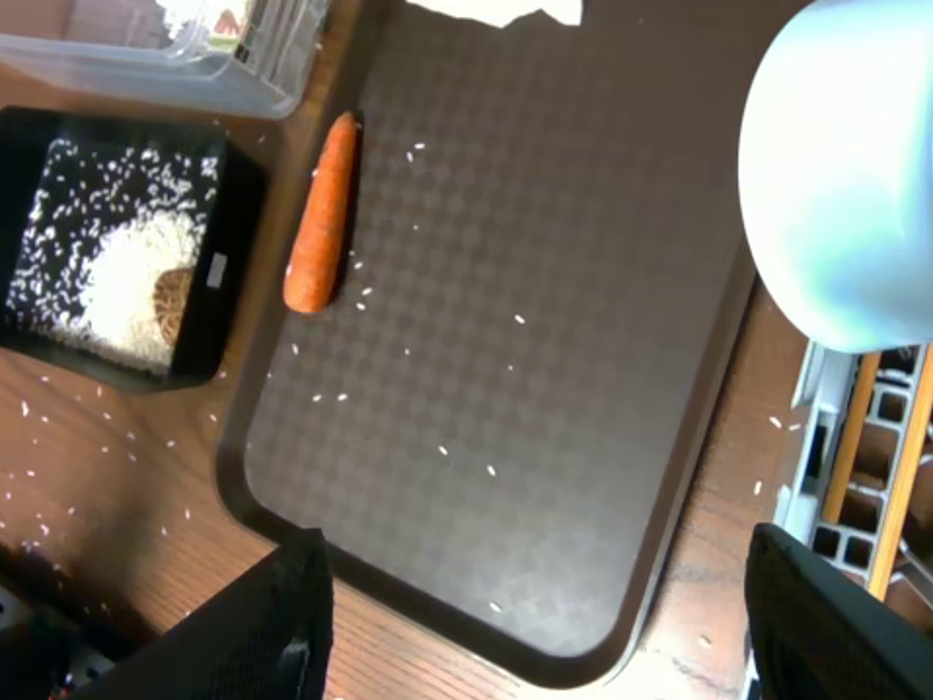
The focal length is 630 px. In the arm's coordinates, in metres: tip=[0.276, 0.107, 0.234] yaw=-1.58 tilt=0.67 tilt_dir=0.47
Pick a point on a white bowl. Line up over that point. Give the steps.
White bowl: at (922, 147)
Where the gripper would land: (712, 489)
Error right in the image ≈ 0.071 m
Error up in the image ≈ 0.096 m
Image right, in the arm's axes = (cos(yaw), sin(yaw)) = (cos(-1.58), sin(-1.58)) = (-0.009, -1.000)
Image up, in the arm's axes = (-sin(yaw), cos(yaw)) = (1.000, -0.009)
Move = error right * image right + error up * image up = 0.071 * (-0.009, -1.000) + 0.096 * (1.000, -0.009) = (0.095, -0.072) m
Target = tip + move = (0.276, 0.107) + (0.095, -0.072) = (0.371, 0.035) m
Length of the move = sqrt(0.095^2 + (-0.072)^2) = 0.119 m
Lined up before the move (within 0.02 m)? 0.119 >= 0.02, so no
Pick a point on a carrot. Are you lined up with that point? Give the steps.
Carrot: at (320, 236)
Where the gripper would land: (712, 489)
Error right in the image ≈ -0.232 m
Error up in the image ≈ 0.151 m
Image right, in the arm's axes = (cos(yaw), sin(yaw)) = (cos(-1.58), sin(-1.58)) = (-0.009, -1.000)
Image up, in the arm's axes = (-sin(yaw), cos(yaw)) = (1.000, -0.009)
Move = error right * image right + error up * image up = -0.232 * (-0.009, -1.000) + 0.151 * (1.000, -0.009) = (0.153, 0.231) m
Target = tip + move = (0.276, 0.107) + (0.153, 0.231) = (0.429, 0.338) m
Length of the move = sqrt(0.153^2 + 0.231^2) = 0.277 m
Lined up (within 0.02 m)? 0.277 >= 0.02, so no
